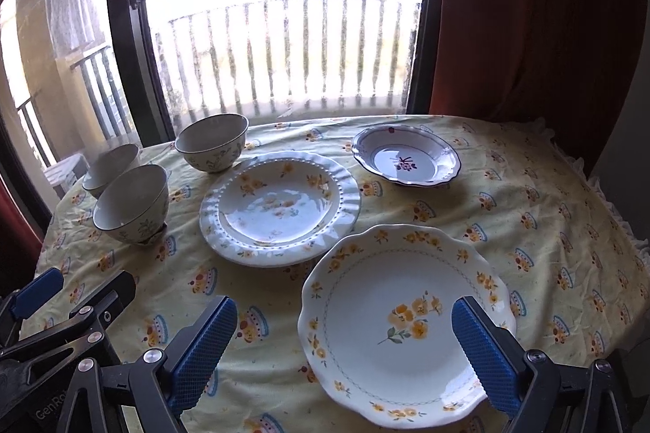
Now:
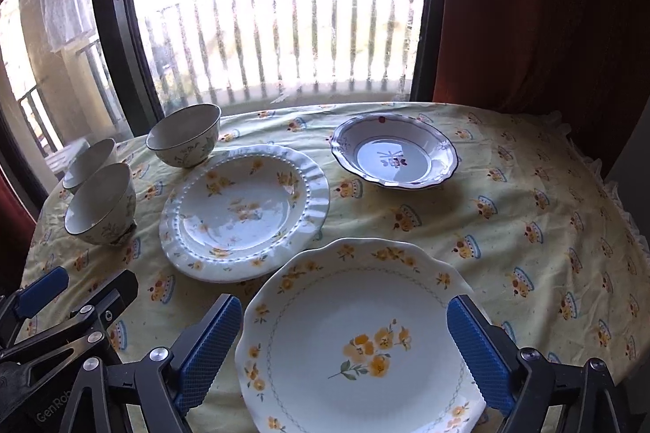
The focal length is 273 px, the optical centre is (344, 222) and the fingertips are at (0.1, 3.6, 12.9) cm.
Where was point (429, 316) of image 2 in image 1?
[454, 286]
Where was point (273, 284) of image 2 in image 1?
[324, 264]
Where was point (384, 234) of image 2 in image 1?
[409, 223]
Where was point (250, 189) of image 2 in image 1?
[282, 189]
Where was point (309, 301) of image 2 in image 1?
[353, 279]
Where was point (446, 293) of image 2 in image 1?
[466, 267]
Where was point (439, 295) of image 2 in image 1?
[460, 268]
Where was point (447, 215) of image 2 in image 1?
[455, 208]
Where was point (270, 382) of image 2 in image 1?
[329, 351]
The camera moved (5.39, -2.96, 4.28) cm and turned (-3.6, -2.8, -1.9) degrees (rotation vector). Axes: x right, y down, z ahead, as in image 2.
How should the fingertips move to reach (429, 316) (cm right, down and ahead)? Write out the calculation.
Same point in image 1: (454, 286)
Lens distortion: small
Without the rotation = (454, 286) rotated by (3.6, 2.8, 1.9) degrees = (466, 273)
Shift in y = 273 - 316 = -43 px
Pixels from centre = 273 - 222 = 51 px
Depth = (focal length · move down - pixels from centre · move ahead) / shift = (273 · (-2.96) - 51 · 4.28) / (-43) = (-808.08 - 218.28) / (-43) = -1026.36 / (-43) = 23.9 cm
Right of the camera ≈ 8.1 cm
Down from the camera ≈ 8.9 cm
Offset = (right, down, depth) - fingertips = (8.1, 8.9, 23.9) - (0.1, 3.6, 12.9) = (8.0, 5.3, 11.0) cm
Would closing now pinch that exact spot? no
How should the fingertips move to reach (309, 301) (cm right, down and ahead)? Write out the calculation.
Same point in image 1: (353, 279)
Lens distortion: small
Without the rotation = (353, 279) rotated by (3.6, 2.8, 1.9) degrees = (365, 262)
Shift in x = 365 - 309 = 56 px
Pixels from centre = 365 - 344 = 21 px
Depth = (focal length · move right - pixels from centre · move ahead) / shift = (273 · 5.39 - 21 · 4.28) / 56 = (1471.47 - 89.88) / 56 = 1381.59 / 56 = 24.7 cm
Right of the camera ≈ -3.3 cm
Down from the camera ≈ 7.3 cm
Offset = (right, down, depth) - fingertips = (-3.3, 7.3, 24.7) - (0.1, 3.6, 12.9) = (-3.4, 3.7, 11.8) cm
Would closing now pinch that exact spot? no
